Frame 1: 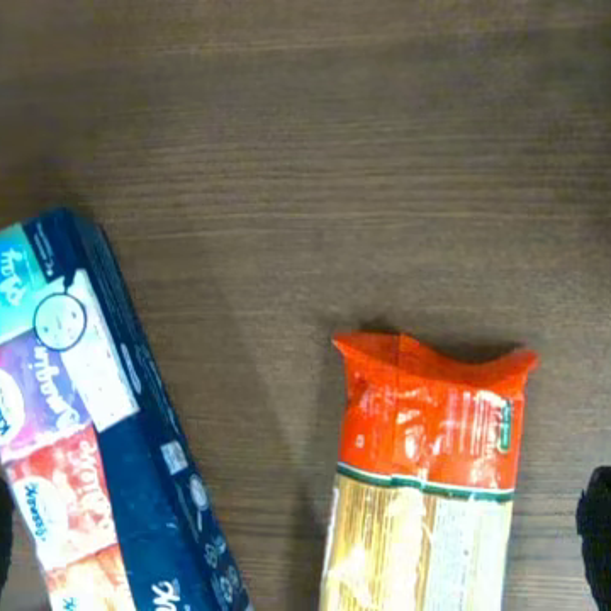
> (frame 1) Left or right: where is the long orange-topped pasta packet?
Right.
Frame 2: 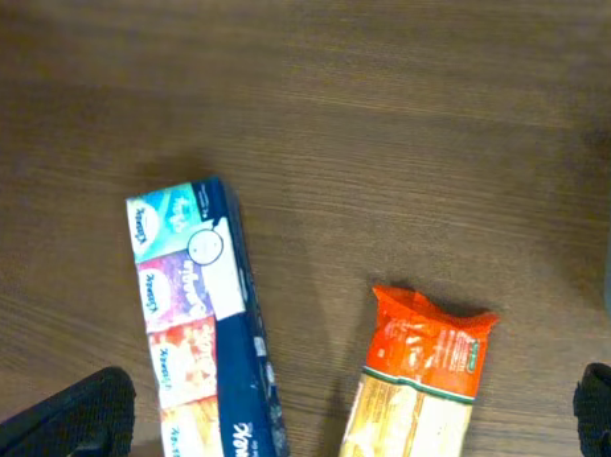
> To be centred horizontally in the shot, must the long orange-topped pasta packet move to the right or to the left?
Left.
